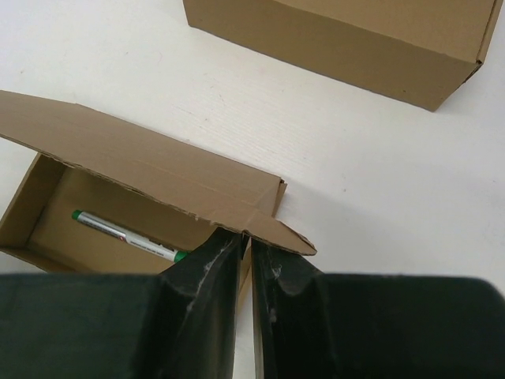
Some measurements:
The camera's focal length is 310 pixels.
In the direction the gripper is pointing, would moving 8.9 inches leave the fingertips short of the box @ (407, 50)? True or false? False
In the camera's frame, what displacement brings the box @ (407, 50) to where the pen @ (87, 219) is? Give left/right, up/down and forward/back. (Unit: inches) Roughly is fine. left: 11; down: 5; forward: 1
